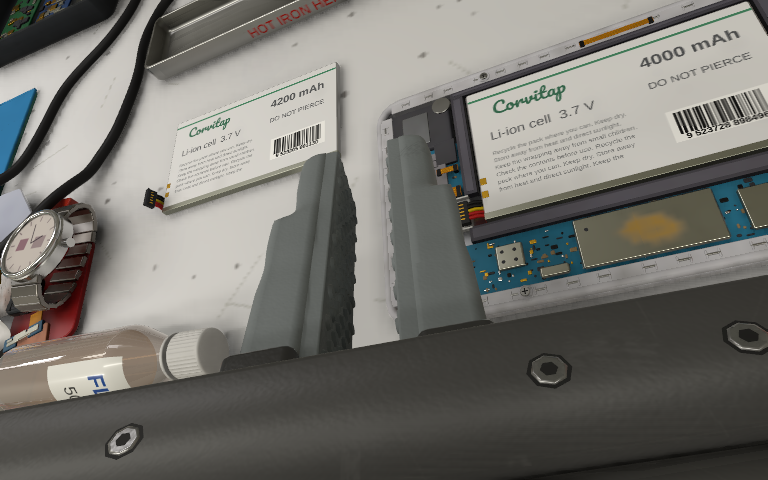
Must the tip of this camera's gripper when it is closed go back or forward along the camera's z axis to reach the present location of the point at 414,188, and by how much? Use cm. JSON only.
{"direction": "back", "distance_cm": 3.2}

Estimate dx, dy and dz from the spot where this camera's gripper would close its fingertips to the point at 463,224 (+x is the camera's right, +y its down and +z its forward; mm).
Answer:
(34, 12, 54)

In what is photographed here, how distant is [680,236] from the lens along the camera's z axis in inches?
6.70

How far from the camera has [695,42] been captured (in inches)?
7.81

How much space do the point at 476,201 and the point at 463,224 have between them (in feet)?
0.034

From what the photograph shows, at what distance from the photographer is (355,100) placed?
27.3 cm

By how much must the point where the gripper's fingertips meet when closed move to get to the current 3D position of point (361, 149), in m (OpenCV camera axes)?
(-0.007, -0.025, 0.104)

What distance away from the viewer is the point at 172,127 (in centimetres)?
33.0

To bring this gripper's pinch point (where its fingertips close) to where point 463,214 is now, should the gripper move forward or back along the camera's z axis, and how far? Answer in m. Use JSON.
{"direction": "forward", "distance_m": 0.055}

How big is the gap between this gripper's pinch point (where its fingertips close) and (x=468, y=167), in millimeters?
75

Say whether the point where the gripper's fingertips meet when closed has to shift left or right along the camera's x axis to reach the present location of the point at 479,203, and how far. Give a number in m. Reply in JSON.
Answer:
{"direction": "right", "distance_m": 0.040}

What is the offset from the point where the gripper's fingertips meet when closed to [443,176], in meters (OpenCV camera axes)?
(0.028, -0.008, 0.069)

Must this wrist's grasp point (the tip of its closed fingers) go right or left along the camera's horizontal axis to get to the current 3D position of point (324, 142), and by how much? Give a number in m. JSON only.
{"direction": "left", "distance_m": 0.025}

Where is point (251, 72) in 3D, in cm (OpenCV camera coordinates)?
(-7.9, -10.0, 32.1)

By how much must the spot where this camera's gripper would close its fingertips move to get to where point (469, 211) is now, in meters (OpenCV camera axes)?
(0.036, 0.007, 0.055)

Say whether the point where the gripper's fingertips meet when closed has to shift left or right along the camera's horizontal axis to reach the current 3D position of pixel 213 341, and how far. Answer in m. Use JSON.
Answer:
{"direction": "left", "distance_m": 0.065}

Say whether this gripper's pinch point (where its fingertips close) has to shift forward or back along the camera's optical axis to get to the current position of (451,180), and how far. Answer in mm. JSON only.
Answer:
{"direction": "forward", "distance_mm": 68}

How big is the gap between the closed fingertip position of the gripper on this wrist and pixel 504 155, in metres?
0.080
